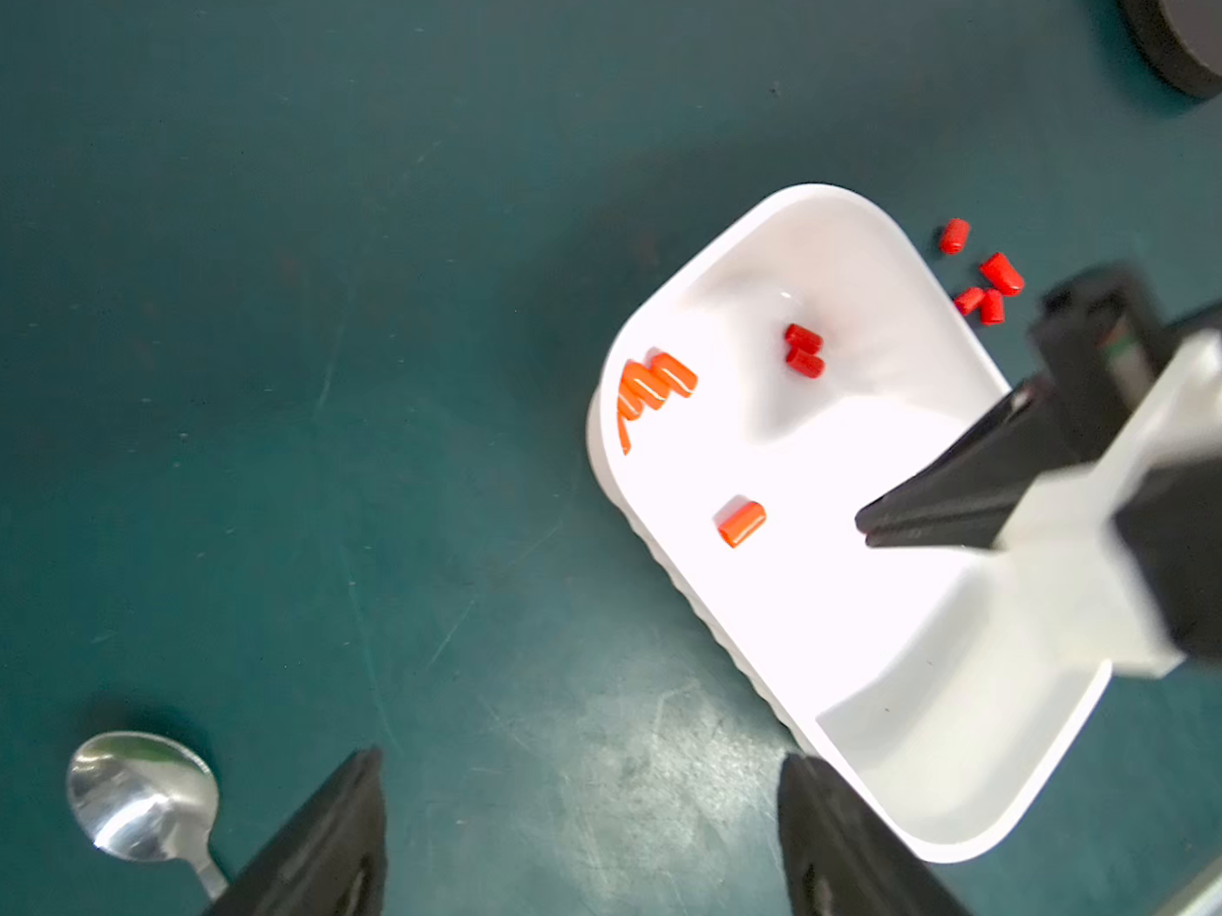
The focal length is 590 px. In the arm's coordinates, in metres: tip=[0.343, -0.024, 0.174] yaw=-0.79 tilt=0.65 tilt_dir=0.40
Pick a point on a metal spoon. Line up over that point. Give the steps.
Metal spoon: pixel (143, 795)
Going straight down, the gripper lands at: (489, 639)
Gap right in the image ≈ -0.121 m
Gap up in the image ≈ -0.046 m
Image right, in the arm's axes = (cos(yaw), sin(yaw)) = (cos(-0.79), sin(-0.79)) = (0.704, -0.710)
Image up, in the arm's axes = (-sin(yaw), cos(yaw)) = (0.710, 0.704)
Move = gap right × image right + gap up × image up = -0.121 × (0.704, -0.710) + (-0.046) × (0.710, 0.704) = (-0.118, 0.054) m
Goal = tip + move = (0.343, -0.024) + (-0.118, 0.054) = (0.225, 0.030) m
Length of the move = √((-0.118)² + 0.054²) = 0.130 m
Lined up before the move (within 0.02 m)? 0.130 ≥ 0.02, so no
